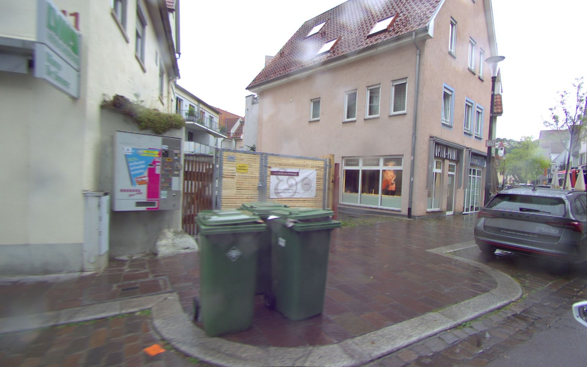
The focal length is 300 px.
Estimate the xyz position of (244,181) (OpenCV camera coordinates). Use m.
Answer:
(-1.24, -0.10, 7.23)

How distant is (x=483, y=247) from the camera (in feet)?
19.2

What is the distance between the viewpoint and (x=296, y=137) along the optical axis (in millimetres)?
15542

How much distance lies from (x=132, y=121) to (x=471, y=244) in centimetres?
659

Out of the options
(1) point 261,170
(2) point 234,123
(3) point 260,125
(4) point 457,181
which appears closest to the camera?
(1) point 261,170

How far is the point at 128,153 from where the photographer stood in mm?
4759

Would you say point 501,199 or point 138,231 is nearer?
point 138,231

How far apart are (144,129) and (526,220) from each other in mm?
6887

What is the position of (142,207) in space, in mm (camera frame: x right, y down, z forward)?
(-2514, 337, 4932)

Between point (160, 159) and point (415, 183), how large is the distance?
883 centimetres

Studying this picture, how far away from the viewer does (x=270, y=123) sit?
17207 millimetres

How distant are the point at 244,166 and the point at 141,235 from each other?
2.77 m

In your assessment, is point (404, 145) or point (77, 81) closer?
point (77, 81)

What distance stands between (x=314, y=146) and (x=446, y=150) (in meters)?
5.79

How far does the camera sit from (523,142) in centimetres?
2959

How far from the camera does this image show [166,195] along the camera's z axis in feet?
16.9

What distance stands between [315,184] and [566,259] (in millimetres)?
5431

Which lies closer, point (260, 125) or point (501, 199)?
point (501, 199)

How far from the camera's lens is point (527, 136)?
2857cm

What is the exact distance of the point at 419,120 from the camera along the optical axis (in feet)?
35.5

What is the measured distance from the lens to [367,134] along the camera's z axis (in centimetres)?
1241

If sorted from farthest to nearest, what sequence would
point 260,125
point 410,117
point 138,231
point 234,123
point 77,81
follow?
1. point 234,123
2. point 260,125
3. point 410,117
4. point 138,231
5. point 77,81

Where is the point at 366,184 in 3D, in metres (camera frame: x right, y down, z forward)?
(4.03, -0.04, 17.09)
